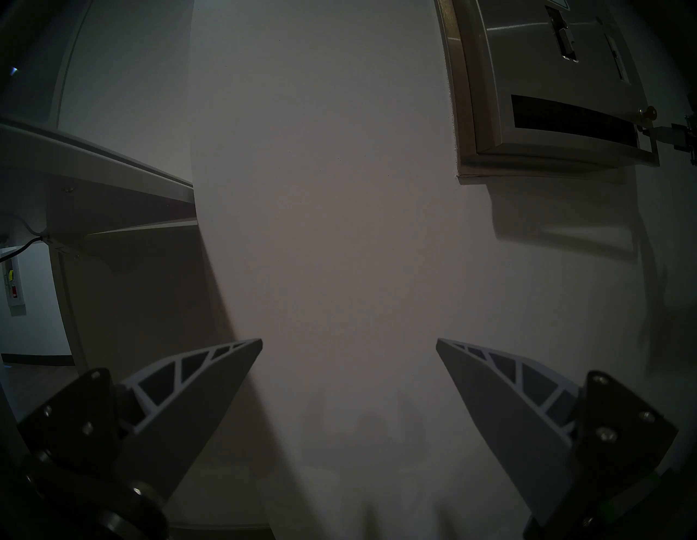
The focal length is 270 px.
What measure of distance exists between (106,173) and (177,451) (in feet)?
0.513

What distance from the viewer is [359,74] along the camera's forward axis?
25.6 centimetres

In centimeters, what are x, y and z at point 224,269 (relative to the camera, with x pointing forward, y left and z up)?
(26.2, 12.5, 0.1)

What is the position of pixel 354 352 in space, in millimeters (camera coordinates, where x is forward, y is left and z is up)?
(299, -8, -93)

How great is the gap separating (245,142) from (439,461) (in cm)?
47.3

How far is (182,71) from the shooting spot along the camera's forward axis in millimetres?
450

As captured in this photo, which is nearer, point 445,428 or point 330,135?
point 330,135

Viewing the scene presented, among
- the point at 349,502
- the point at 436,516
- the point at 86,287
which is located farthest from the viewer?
the point at 86,287

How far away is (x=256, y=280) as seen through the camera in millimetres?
269

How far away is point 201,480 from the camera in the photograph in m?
0.343

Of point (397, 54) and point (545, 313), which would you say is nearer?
point (397, 54)

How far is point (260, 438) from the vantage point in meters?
0.294

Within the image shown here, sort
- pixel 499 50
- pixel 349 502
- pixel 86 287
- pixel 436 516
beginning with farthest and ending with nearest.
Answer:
pixel 86 287 > pixel 436 516 > pixel 349 502 > pixel 499 50

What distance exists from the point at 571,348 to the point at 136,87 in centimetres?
93.9

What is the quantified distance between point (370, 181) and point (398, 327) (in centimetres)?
16.6

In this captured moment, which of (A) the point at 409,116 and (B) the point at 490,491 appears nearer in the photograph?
(A) the point at 409,116

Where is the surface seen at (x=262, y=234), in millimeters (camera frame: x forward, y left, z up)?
(264, 86, 37)

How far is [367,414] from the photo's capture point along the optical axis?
31.3 cm

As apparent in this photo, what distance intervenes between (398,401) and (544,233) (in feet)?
0.952

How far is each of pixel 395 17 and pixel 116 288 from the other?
0.584 m

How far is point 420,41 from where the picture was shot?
260 millimetres

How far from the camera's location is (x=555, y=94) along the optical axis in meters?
0.242

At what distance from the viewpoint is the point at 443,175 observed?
0.946ft
